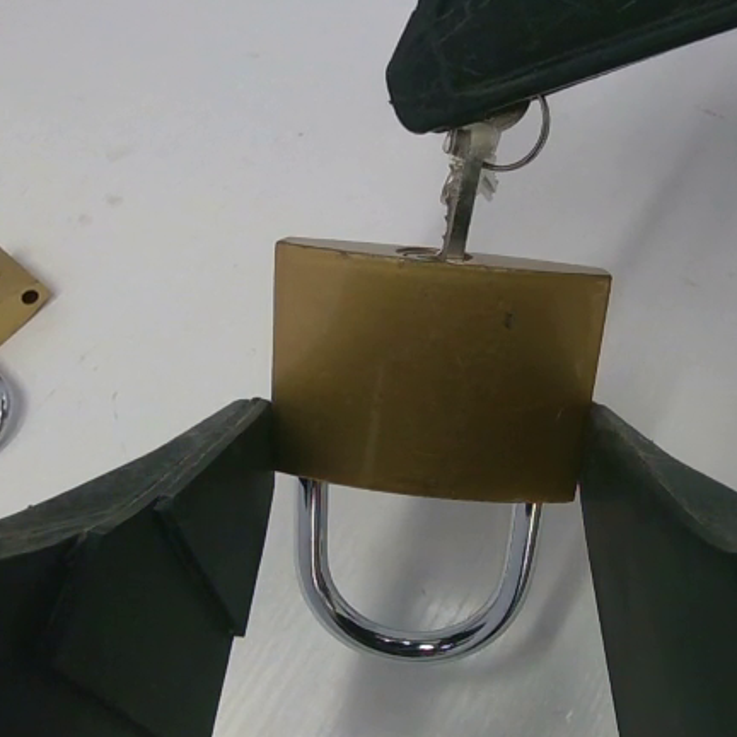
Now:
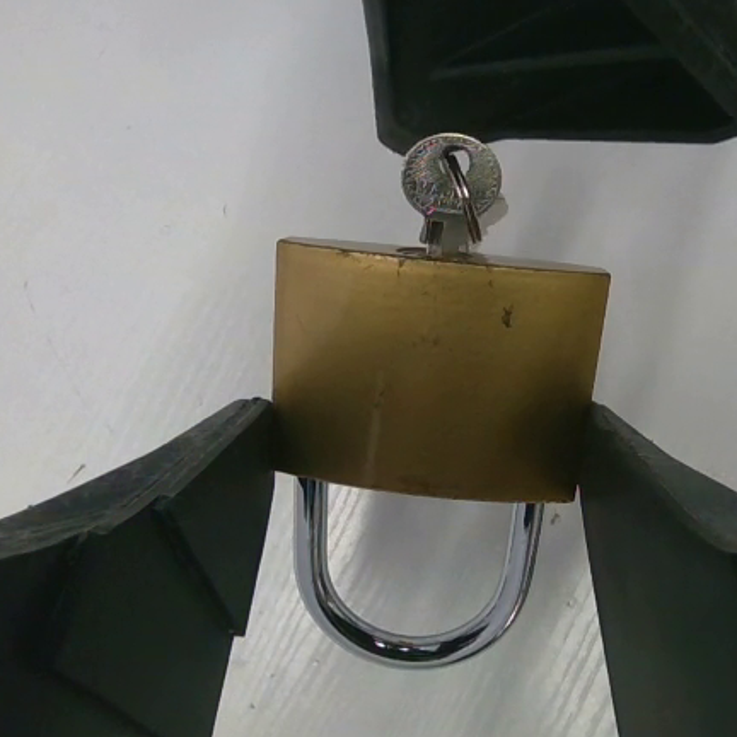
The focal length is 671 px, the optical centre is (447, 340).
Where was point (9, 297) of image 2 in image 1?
[97, 406]
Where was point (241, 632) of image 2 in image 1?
on the gripper
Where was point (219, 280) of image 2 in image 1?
hidden
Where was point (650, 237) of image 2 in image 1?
[726, 381]
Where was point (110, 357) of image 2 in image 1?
hidden
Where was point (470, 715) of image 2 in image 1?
out of view
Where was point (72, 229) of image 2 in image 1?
[168, 348]
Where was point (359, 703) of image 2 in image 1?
out of view
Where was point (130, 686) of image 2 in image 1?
on the gripper
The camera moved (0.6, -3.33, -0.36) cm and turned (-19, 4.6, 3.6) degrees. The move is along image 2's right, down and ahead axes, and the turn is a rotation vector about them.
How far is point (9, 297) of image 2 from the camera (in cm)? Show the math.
Match in image 1: (97, 406)
Lens distortion: small
Corrected for the turn = (97, 406) rotated by (19, -4.6, -3.6) degrees = (16, 204)
Shift in y = 204 − 297 = -93 px
Pixels from centre = 204 − 340 = -136 px
Depth = (focal length × move down − pixels from centre × move ahead) / shift = (671 × (-3.33) − (-136) × (-0.36)) / (-93) = (-2234.43 − 48.96) / (-93) = -2283.39 / (-93) = 24.6 cm
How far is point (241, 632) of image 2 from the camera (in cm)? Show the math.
Match in image 1: it moves with the camera, so can't triangulate
Estimated depth ≈ 12.3 cm
